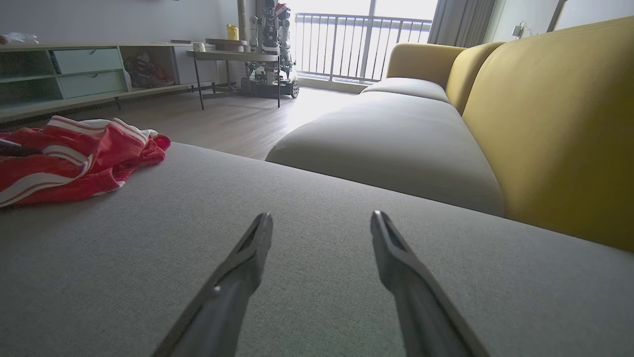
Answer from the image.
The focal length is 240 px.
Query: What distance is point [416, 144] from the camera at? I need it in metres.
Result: 0.624m
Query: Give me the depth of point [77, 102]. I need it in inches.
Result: 63.3in
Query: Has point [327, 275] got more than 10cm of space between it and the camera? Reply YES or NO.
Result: YES
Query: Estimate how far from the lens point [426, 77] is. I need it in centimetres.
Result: 227.9cm
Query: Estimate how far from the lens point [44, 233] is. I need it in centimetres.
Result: 23.8cm
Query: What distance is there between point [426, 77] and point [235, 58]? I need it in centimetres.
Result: 173.8cm
